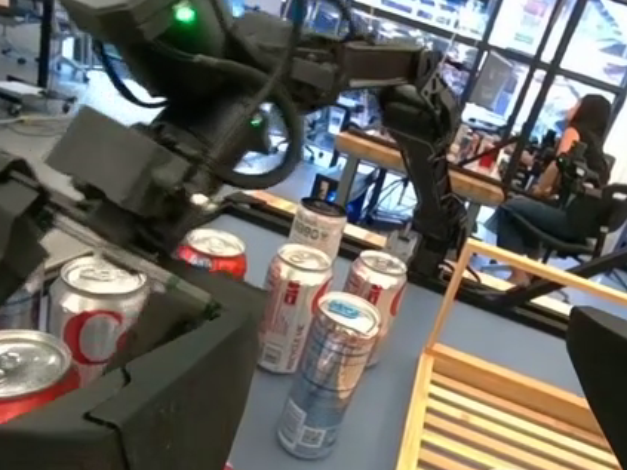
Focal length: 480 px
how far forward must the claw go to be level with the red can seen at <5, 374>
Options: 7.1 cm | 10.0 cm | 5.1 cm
10.0 cm
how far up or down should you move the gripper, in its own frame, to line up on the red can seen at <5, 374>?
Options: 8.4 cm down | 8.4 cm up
8.4 cm down
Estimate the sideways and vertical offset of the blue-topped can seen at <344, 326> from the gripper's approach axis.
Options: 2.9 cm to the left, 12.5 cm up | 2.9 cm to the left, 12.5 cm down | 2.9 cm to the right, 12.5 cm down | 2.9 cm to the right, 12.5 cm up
2.9 cm to the left, 12.5 cm down
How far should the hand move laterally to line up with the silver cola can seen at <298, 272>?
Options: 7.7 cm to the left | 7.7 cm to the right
7.7 cm to the left
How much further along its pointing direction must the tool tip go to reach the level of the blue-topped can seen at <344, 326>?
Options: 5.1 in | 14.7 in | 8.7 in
8.7 in
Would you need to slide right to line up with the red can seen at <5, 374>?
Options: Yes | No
No
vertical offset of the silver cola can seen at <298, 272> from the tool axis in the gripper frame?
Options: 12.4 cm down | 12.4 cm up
12.4 cm down
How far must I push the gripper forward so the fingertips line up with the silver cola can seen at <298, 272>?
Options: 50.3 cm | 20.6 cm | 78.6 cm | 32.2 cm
32.2 cm
